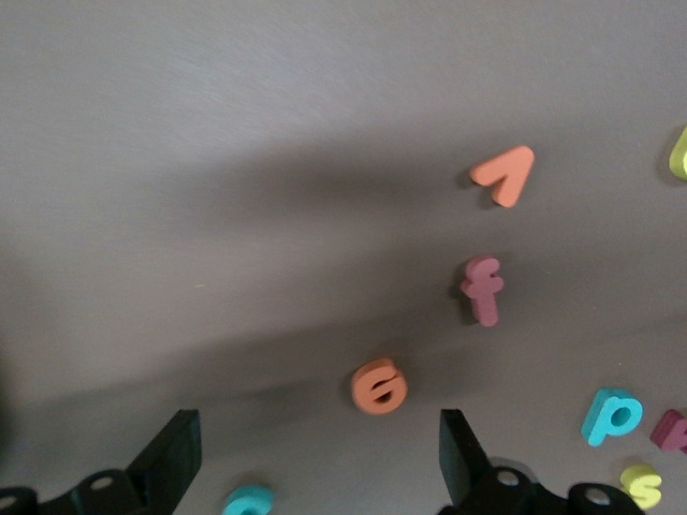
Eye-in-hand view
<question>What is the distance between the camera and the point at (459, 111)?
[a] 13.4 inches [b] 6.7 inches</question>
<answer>[b] 6.7 inches</answer>
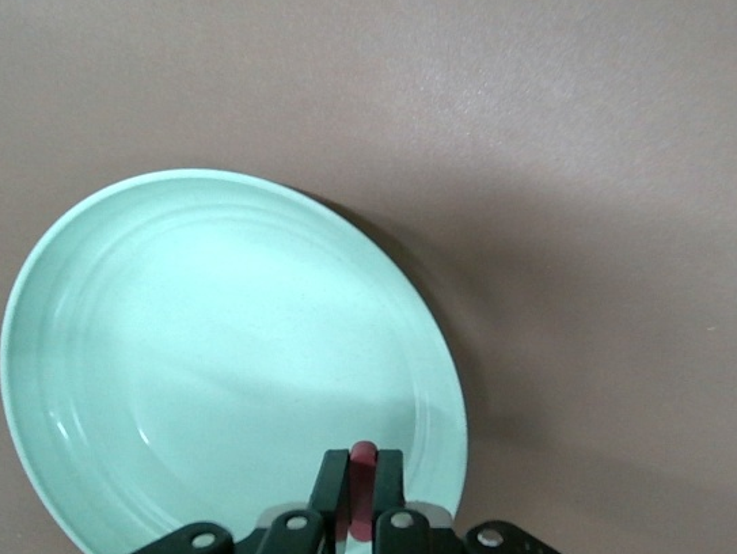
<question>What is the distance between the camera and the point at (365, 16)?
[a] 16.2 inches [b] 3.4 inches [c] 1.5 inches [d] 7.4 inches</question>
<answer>[d] 7.4 inches</answer>
